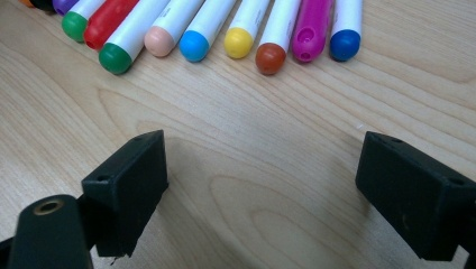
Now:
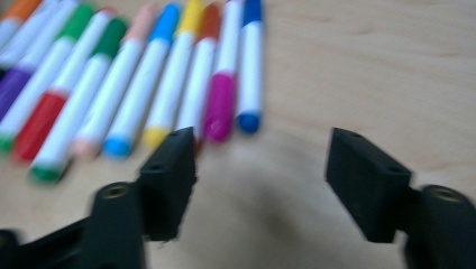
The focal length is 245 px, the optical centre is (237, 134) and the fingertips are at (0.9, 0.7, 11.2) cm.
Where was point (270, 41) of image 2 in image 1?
out of view
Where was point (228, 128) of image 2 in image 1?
[321, 45]
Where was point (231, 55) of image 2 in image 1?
out of view
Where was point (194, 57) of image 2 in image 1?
out of view
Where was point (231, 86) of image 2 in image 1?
[329, 1]
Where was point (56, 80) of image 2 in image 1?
out of view
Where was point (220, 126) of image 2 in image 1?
[313, 40]
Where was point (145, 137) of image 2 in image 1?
[224, 41]
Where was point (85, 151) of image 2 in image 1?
[160, 45]
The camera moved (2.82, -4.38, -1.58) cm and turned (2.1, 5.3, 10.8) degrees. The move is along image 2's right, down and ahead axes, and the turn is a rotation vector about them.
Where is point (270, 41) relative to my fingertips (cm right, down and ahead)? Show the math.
Same point in image 1: out of view, so can't triangulate
Depth ≈ 19.6 cm
Right of the camera = (x - centre x) × depth / focal length = (270 - 237) × 19.6 / 245 = 2.6 cm
Down from the camera = (y - centre y) × depth / focal length = (41 - 134) × 19.6 / 245 = -7.4 cm
Offset = (right, down, depth) - fingertips = (2.6, -7.4, 19.6) - (0.9, 0.7, 11.2) = (1.7, -8.1, 8.4) cm
Would the fingertips close on that exact spot? no
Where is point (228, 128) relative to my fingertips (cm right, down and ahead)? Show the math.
Same point in image 1: (321, 45)
Lens distortion: small
Without the rotation = (321, 45) rotated by (-2.1, -5.3, -10.8) degrees = (279, 45)
Parallax in y = 45 - 128 = -83 px
Pixels from centre = 45 - 134 = -89 px
Depth = (focal length × move down - pixels from centre × move ahead) / parallax = (245 × (-4.38) - (-89) × (-1.58)) / (-83) = (-1073.1 - 140.62) / (-83) = -1213.72 / (-83) = 14.6 cm
Right of the camera = (x - centre x) × depth / focal length = (228 - 237) × 14.6 / 245 = -0.5 cm
Down from the camera = (y - centre y) × depth / focal length = (128 - 134) × 14.6 / 245 = -0.4 cm
Offset = (right, down, depth) - fingertips = (-0.5, -0.4, 14.6) - (0.9, 0.7, 11.2) = (-1.4, -1.1, 3.4) cm
Would the fingertips close on that exact spot? no
